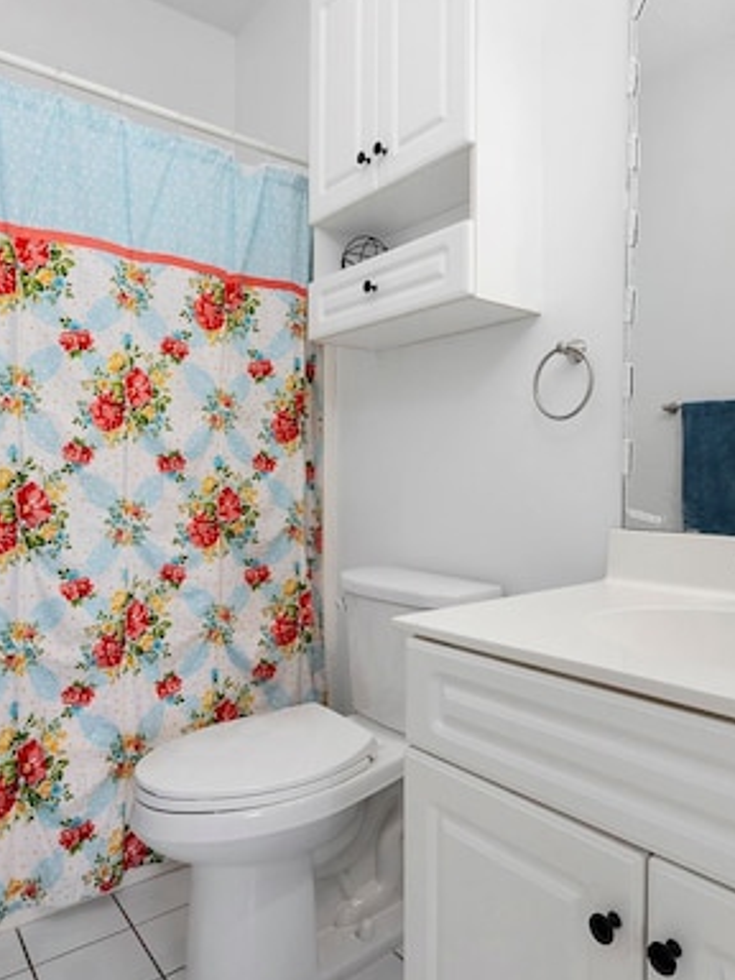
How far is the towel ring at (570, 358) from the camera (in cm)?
134.2
